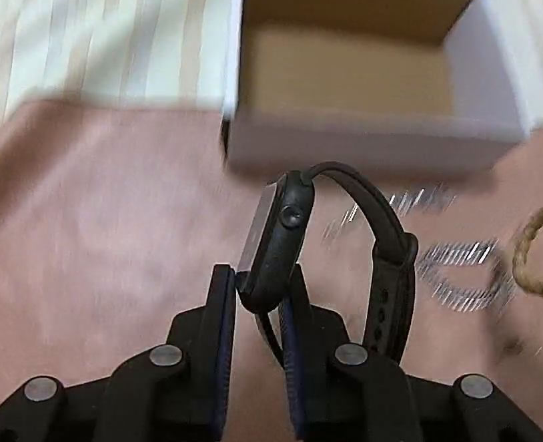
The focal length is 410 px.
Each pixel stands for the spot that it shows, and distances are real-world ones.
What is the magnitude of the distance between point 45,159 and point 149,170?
6.9 centimetres

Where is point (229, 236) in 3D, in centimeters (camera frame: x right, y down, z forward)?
(-2.5, 0.9, 24.7)

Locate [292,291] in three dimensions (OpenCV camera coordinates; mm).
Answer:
(6, 20, 115)

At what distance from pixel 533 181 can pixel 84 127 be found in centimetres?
34.6

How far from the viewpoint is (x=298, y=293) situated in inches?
4.48

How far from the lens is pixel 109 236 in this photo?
0.235m

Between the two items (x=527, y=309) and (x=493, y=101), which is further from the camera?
(x=527, y=309)

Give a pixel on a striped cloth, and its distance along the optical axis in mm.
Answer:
[91, 10], 263 mm

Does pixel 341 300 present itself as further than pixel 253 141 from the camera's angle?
Yes

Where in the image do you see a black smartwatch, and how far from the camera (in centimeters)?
[281,244], 11.4 centimeters

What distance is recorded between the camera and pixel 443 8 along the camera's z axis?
0.258 metres

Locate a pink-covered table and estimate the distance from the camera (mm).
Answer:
(38, 224), 227 mm

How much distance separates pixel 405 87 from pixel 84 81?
0.757ft

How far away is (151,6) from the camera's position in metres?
0.254

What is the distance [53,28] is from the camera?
0.254 meters

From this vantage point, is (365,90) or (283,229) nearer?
(283,229)

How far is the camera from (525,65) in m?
0.317

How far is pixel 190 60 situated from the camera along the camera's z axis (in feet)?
0.878

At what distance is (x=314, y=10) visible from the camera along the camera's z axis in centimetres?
26.6

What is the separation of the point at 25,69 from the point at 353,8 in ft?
0.806
